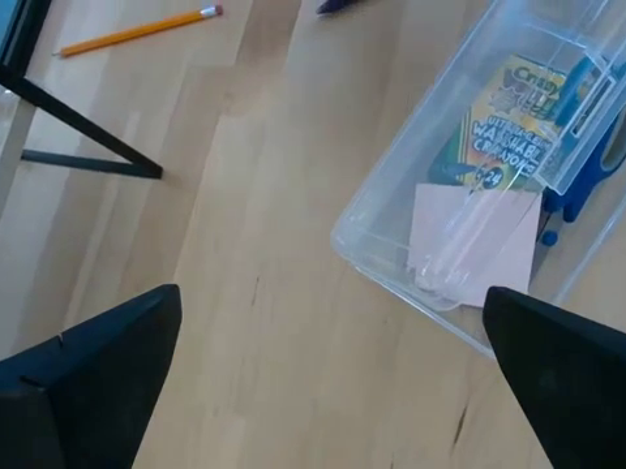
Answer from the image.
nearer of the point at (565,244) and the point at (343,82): point at (565,244)
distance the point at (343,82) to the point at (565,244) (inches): 8
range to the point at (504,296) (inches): 4
